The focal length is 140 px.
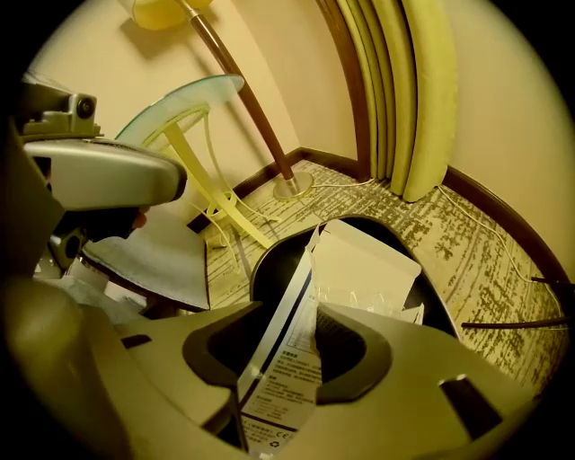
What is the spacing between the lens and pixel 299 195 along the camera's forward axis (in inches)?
29.48

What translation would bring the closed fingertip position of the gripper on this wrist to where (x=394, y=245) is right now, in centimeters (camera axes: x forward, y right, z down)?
(4.0, 14.2, -3.7)

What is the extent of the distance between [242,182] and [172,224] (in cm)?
55.2

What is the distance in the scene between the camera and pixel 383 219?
48.7 centimetres

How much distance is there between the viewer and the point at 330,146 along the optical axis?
28.04 inches

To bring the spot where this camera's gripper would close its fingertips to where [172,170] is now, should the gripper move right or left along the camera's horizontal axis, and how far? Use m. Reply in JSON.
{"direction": "left", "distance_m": 0.055}

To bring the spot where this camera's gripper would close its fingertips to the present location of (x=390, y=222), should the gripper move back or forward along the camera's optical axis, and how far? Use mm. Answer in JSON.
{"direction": "forward", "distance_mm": 362}

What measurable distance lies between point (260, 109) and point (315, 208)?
0.549 meters

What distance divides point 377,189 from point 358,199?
0.406ft

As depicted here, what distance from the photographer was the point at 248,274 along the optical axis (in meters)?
0.575

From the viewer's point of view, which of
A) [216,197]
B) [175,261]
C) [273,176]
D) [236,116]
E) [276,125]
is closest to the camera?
[216,197]

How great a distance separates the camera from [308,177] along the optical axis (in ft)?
2.654

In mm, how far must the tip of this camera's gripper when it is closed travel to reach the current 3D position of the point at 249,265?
532

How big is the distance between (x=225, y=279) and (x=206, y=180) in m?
0.467

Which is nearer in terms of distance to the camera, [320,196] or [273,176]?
[320,196]

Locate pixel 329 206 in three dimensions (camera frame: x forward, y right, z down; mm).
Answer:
(640, 199, -130)

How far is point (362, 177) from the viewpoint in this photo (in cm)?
62.4

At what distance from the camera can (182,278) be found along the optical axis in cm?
48.6

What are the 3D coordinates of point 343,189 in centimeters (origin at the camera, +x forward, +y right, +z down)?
(66.9, 29.1, -23.1)

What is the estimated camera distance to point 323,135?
681mm

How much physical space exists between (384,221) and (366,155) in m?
0.326

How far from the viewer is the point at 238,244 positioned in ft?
2.327

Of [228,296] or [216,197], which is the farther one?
[228,296]

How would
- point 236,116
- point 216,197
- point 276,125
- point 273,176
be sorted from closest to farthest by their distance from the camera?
point 216,197
point 236,116
point 276,125
point 273,176

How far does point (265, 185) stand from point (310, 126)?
0.520 m

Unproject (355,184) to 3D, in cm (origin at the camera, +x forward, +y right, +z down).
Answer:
(65.5, 35.4, -25.6)
